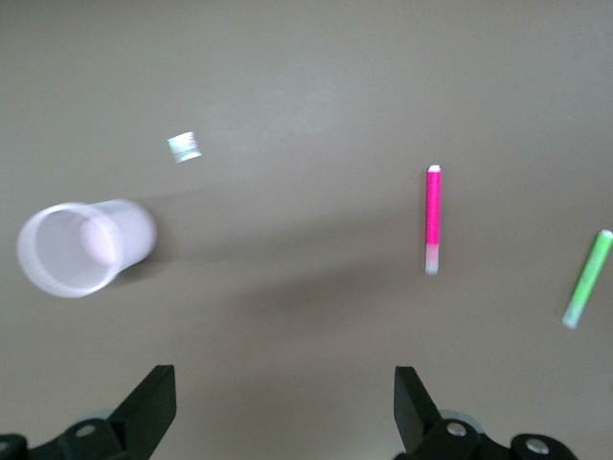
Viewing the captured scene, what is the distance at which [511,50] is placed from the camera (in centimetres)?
42.7

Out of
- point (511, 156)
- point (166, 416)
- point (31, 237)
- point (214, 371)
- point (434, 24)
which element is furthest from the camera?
point (214, 371)

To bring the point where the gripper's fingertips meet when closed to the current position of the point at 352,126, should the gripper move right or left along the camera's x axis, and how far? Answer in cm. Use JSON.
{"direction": "right", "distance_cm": 6.1}

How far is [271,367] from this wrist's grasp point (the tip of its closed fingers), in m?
0.34

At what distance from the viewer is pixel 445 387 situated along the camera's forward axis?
0.50m

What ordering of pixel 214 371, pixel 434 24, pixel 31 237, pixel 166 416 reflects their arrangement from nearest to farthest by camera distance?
pixel 166 416
pixel 31 237
pixel 434 24
pixel 214 371

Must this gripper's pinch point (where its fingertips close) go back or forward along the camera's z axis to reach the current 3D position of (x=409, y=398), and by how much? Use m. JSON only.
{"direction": "back", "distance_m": 0.040}

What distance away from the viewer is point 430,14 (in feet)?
1.37

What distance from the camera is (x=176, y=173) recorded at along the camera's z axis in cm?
43.5

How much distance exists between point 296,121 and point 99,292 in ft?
1.05

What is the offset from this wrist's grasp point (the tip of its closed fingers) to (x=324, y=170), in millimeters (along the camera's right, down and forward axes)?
(28, -138, 278)

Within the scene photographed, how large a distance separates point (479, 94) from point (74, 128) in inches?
18.56

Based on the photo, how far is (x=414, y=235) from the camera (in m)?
0.46

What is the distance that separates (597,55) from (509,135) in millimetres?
133

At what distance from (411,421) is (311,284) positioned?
34.5 cm

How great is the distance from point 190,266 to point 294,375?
0.20m

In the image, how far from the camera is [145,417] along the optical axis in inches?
4.84

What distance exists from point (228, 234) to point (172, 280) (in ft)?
0.30

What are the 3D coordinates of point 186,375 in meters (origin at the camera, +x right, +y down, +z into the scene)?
(-0.160, 0.183, 0.480)

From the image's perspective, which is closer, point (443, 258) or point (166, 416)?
point (166, 416)

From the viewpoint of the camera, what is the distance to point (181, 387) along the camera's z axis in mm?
483

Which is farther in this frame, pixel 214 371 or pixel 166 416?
pixel 214 371

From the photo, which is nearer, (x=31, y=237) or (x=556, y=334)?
(x=31, y=237)

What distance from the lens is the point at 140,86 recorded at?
41.6cm

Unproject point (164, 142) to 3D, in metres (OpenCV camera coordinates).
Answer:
(-0.168, -0.106, 0.428)

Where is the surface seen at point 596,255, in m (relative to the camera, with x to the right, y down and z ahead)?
(0.369, 0.027, 0.474)

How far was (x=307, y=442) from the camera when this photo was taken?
1.661 feet
